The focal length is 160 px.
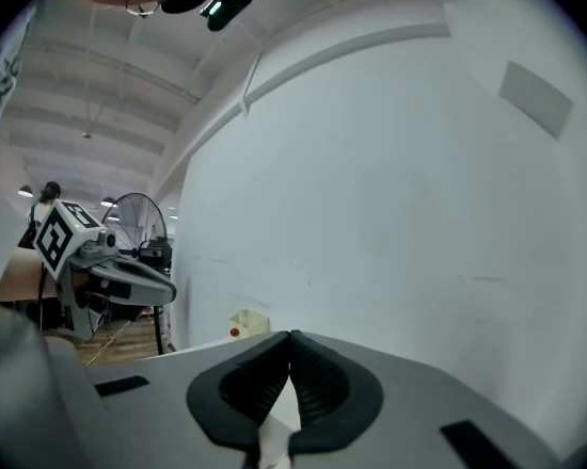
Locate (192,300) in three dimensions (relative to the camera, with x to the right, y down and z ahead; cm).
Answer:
(-73.5, 46.6, 99.8)

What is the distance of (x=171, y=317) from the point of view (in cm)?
130.6

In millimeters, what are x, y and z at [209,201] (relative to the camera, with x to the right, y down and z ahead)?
(-575, -233, 1040)

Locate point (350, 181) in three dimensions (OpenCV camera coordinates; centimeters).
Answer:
(18.1, -17.0, 49.4)

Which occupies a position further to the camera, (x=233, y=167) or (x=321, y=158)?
(x=233, y=167)

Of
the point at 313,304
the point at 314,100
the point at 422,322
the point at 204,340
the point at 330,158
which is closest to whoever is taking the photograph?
the point at 422,322

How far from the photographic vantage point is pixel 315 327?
1.509 feet

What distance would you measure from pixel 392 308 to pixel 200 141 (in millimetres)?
1972

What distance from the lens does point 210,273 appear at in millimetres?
879

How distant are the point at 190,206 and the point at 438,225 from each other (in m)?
1.605

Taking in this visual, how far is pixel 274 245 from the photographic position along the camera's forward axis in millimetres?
621

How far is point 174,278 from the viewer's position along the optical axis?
1306mm

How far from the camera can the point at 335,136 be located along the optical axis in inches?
21.91

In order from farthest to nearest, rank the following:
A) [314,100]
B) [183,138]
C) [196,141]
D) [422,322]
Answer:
[183,138] → [196,141] → [314,100] → [422,322]

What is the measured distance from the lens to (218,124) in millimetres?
1217

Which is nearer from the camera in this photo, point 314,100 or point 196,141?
point 314,100

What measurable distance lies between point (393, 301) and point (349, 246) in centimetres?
19.1

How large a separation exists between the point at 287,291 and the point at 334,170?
45.4cm

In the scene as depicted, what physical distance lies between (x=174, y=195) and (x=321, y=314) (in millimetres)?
3399

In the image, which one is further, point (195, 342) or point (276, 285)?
point (195, 342)

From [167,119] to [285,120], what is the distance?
11.796 feet

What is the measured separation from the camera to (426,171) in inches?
14.53

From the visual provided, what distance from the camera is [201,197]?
45.71 inches
